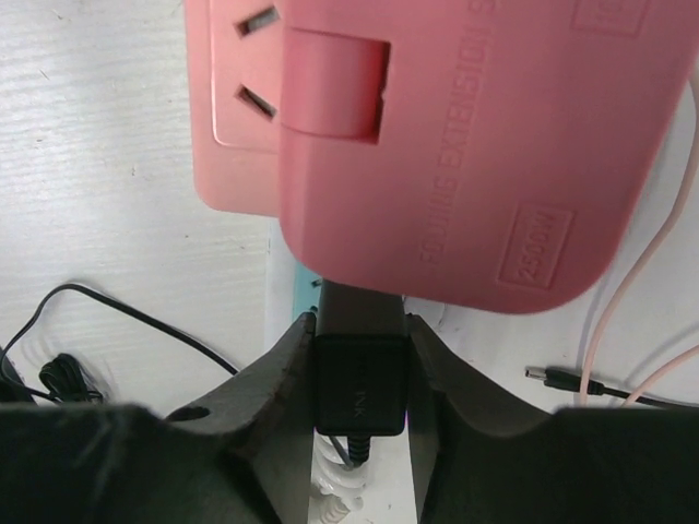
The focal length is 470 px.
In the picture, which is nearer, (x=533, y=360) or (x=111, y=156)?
(x=111, y=156)

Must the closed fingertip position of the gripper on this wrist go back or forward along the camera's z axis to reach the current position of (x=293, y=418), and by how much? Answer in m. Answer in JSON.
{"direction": "back", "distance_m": 0.069}

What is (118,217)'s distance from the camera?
0.20 metres

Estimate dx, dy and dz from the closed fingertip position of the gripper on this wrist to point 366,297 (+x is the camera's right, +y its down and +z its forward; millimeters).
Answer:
(1, -7, -16)

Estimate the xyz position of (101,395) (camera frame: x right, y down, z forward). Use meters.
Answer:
(-0.132, 0.071, 0.255)

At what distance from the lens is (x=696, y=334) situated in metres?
0.20

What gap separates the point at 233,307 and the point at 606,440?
20.0 centimetres

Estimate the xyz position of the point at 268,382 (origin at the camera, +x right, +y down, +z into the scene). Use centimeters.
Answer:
(-1.5, 2.3, 9.0)

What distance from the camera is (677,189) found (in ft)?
0.57

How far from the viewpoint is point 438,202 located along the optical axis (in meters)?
0.07

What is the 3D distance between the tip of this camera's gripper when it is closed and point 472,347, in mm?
89

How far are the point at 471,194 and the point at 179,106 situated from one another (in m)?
0.14

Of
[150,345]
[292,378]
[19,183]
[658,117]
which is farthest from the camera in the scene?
[150,345]

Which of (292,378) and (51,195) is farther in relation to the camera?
(51,195)

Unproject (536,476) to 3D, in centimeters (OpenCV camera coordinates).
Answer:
(1.6, 1.8, 3.9)

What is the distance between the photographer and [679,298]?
196 millimetres

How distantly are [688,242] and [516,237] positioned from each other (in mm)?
157

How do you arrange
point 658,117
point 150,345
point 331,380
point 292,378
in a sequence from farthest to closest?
1. point 150,345
2. point 331,380
3. point 292,378
4. point 658,117

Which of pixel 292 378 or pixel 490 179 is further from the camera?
pixel 292 378

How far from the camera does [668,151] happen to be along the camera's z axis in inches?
6.63

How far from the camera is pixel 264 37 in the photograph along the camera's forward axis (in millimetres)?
79

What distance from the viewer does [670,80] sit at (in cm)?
6.0

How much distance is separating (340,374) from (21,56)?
164 mm

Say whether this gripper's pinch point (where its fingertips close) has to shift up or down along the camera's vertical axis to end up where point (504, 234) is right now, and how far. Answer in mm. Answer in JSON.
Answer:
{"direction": "up", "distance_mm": 21}

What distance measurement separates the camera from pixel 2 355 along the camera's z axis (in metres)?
0.25

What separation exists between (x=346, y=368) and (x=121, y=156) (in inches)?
5.18

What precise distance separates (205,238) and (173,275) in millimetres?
26
